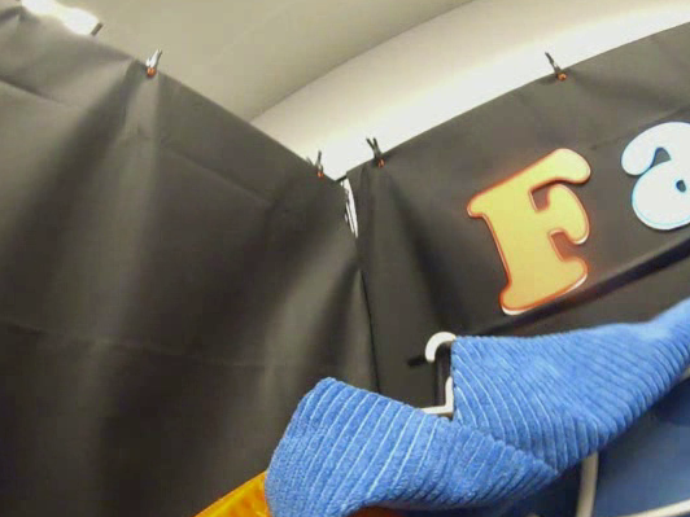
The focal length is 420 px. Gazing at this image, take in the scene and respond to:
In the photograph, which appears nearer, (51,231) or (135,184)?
(51,231)

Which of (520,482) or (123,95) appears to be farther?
(123,95)

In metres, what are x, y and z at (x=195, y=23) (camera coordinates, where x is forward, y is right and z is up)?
(1.686, -0.718, 1.363)

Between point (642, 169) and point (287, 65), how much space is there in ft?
6.732

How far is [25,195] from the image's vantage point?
17.24 inches

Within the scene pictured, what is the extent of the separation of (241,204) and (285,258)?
0.158 metres

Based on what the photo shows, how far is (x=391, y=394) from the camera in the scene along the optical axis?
34.17 inches

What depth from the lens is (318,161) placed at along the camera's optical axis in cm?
119.5

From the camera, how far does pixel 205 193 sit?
29.15 inches

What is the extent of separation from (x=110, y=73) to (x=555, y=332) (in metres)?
0.994

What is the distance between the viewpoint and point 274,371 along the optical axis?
690mm

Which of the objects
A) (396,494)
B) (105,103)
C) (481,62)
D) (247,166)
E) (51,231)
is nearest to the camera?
(396,494)

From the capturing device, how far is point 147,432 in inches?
17.91

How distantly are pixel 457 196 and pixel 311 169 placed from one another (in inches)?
16.30

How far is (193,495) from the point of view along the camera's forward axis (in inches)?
17.92

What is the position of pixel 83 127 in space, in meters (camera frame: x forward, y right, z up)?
(0.556, -0.425, 0.253)

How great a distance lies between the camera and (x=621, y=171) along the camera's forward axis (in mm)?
650
